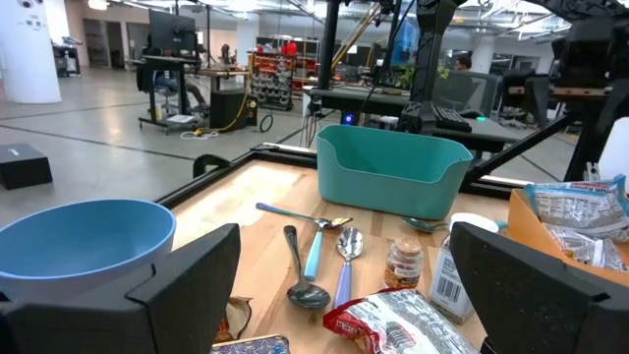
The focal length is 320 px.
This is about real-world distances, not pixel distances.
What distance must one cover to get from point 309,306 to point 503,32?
5.085m

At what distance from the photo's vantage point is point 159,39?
3.767m

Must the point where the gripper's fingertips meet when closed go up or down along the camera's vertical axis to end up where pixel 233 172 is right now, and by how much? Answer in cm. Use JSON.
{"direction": "up", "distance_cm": 3.7}

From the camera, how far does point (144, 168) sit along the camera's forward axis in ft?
10.282

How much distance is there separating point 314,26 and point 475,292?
526.2 cm

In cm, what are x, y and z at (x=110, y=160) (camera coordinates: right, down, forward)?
(-213.0, -20.4, 325.3)

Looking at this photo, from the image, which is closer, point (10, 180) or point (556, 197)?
point (556, 197)

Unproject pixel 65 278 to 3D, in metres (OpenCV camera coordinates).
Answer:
(-0.177, 0.069, 0.221)

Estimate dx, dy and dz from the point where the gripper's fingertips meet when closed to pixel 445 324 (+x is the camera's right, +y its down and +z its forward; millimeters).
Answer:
(102, 108, 168)

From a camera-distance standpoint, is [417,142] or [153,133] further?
[153,133]

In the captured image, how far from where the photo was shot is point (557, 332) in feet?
0.215

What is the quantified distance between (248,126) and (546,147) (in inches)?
175.06

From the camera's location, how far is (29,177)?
263.0cm

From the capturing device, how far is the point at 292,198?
1.965 feet

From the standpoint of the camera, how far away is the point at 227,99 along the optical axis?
444.8 centimetres

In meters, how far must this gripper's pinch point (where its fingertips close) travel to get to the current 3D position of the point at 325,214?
0.438

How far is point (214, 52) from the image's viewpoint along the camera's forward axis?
5.018 meters

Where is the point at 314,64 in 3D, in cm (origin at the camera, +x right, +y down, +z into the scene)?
(-3.7, -175.3, 480.3)

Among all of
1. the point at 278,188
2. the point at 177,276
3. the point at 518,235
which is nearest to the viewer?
the point at 177,276

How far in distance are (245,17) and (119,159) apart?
2.901 m

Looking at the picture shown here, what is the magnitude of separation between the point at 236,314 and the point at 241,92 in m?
4.572

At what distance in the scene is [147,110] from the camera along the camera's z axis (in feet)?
16.715

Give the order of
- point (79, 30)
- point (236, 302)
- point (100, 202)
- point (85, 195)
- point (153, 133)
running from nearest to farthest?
1. point (236, 302)
2. point (100, 202)
3. point (85, 195)
4. point (153, 133)
5. point (79, 30)

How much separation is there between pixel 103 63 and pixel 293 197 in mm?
6905

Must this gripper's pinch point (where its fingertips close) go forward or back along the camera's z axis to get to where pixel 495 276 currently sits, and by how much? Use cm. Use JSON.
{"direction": "back", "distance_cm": 2.6}

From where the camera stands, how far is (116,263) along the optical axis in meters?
0.345

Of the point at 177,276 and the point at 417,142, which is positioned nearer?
the point at 177,276
